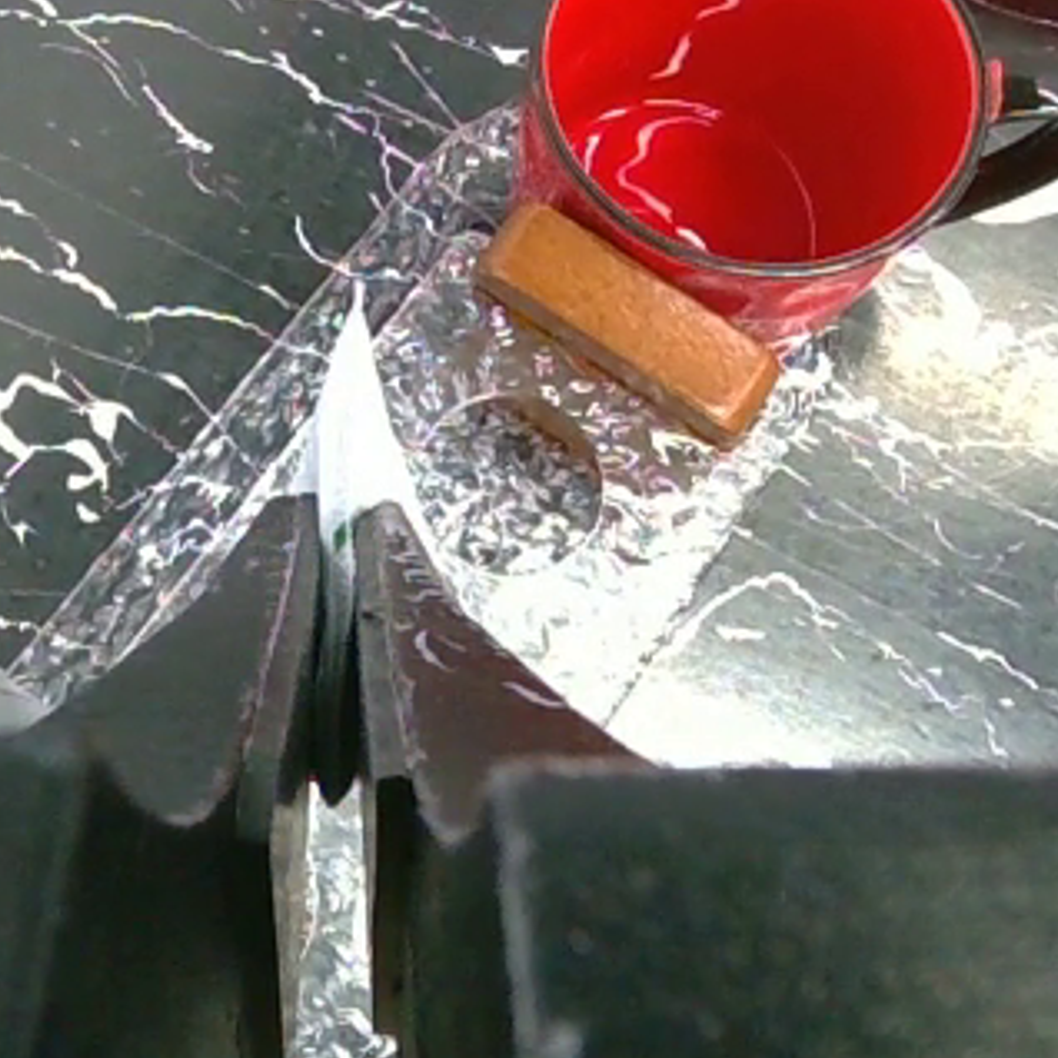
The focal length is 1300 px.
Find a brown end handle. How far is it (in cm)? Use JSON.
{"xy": [620, 317], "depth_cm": 24.2}
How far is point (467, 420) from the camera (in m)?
0.250
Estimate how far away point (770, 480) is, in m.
0.317
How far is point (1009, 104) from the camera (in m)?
0.259
